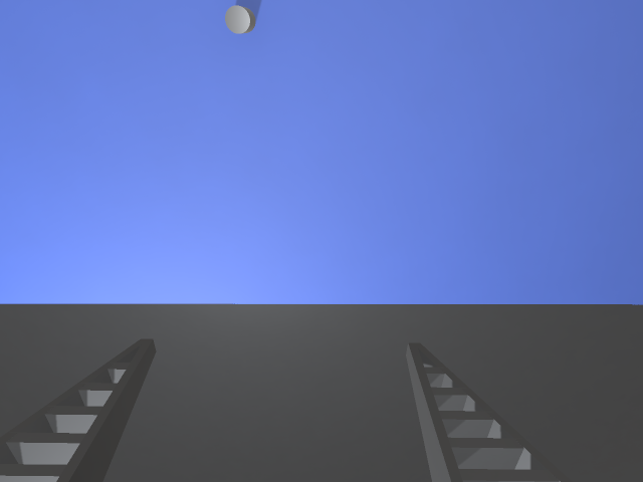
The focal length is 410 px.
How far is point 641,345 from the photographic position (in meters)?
1.37

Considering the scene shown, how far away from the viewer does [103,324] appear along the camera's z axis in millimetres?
1313

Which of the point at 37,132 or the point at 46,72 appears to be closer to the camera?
the point at 46,72

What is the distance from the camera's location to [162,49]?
361 mm

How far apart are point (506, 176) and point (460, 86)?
0.11 m

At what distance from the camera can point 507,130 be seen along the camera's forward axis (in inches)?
15.60

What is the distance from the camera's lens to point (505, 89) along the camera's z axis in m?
0.38

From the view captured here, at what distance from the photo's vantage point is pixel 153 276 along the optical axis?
1.551ft

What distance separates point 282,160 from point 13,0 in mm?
261

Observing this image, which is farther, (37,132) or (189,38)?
(37,132)

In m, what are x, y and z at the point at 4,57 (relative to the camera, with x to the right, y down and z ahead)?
(-0.284, -0.164, 0.363)

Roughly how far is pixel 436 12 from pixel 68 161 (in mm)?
377

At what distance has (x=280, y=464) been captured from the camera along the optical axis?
1658mm

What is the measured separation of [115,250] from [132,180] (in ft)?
0.30

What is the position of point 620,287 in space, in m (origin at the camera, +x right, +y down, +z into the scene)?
(0.358, 0.056, 0.485)

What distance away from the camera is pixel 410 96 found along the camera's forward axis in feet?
1.25

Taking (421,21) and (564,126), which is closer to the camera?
(421,21)
